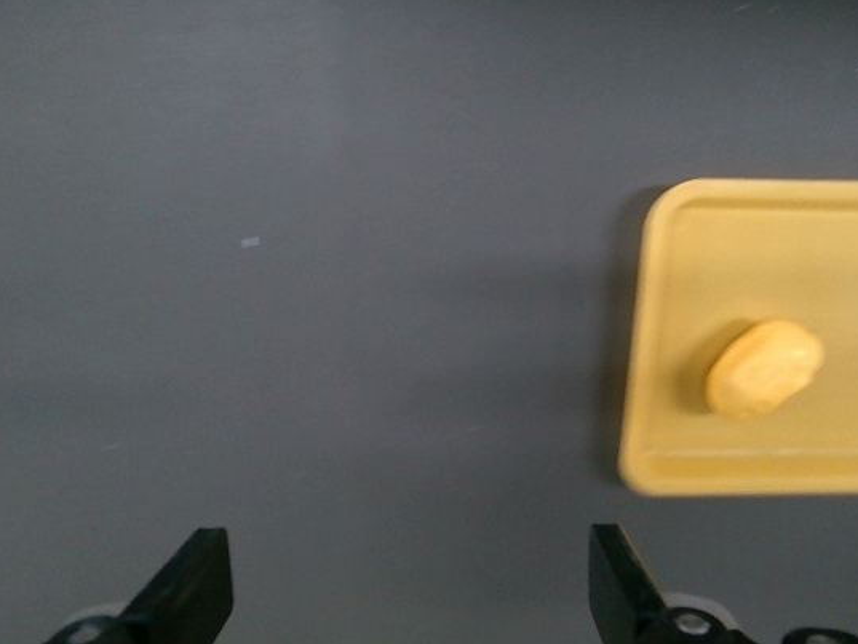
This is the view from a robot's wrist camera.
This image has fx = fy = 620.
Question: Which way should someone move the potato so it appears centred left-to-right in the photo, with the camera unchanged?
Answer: Left

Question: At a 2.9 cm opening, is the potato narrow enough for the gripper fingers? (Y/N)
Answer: N

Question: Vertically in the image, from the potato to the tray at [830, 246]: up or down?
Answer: Up

